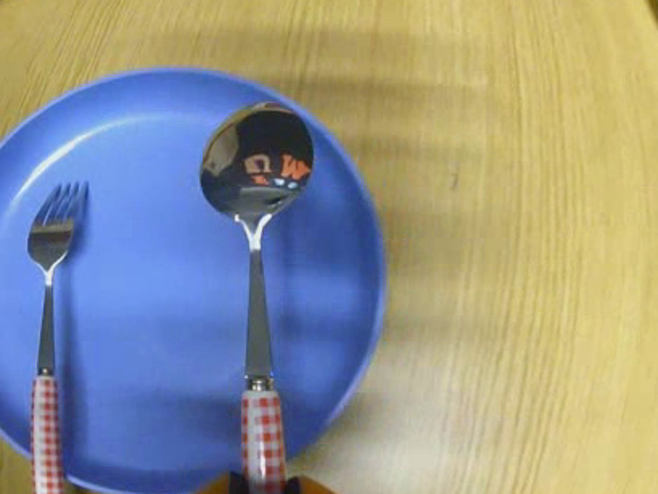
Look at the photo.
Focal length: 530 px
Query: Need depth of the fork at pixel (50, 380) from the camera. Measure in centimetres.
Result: 19.2 centimeters
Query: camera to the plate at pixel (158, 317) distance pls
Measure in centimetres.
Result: 23.0 centimeters
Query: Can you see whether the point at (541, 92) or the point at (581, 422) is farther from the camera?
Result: The point at (541, 92)
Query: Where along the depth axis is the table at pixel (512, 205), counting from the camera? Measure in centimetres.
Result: 25.4 centimeters
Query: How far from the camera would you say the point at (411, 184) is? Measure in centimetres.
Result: 25.5 centimeters
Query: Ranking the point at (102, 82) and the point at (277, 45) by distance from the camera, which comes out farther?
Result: The point at (277, 45)
